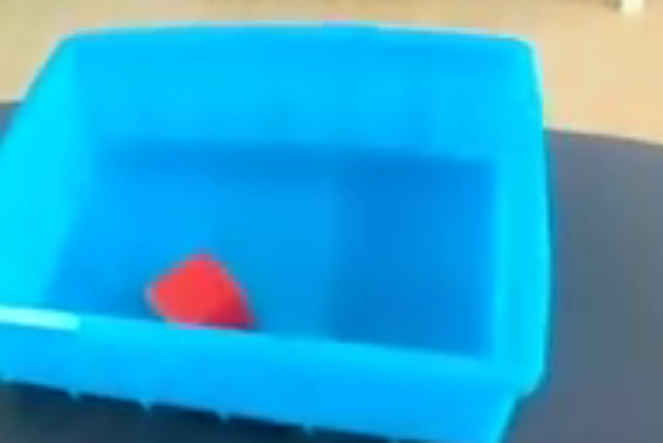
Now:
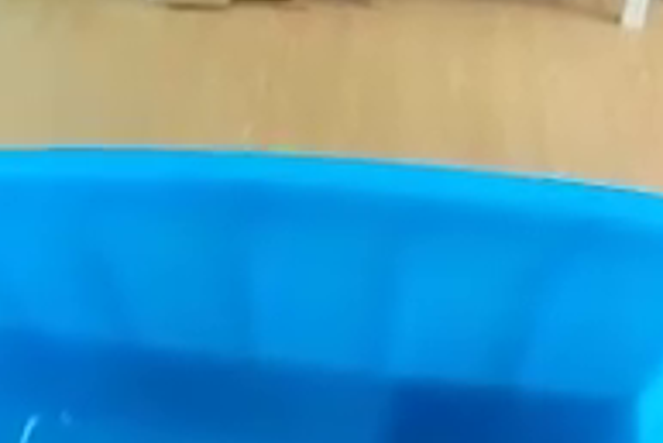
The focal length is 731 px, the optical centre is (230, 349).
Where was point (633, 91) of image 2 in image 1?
[628, 67]
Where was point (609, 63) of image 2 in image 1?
[611, 44]
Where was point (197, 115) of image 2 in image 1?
hidden
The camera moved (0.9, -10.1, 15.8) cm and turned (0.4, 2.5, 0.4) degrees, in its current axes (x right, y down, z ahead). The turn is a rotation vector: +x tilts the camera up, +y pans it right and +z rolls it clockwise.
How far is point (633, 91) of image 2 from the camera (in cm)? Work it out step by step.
Same point in image 1: (628, 67)
Lens distortion: too large to triangulate
Estimated depth ≈ 119.3 cm
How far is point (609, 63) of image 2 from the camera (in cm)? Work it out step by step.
Same point in image 1: (611, 44)
Lens distortion: too large to triangulate
Estimated depth ≈ 123.9 cm
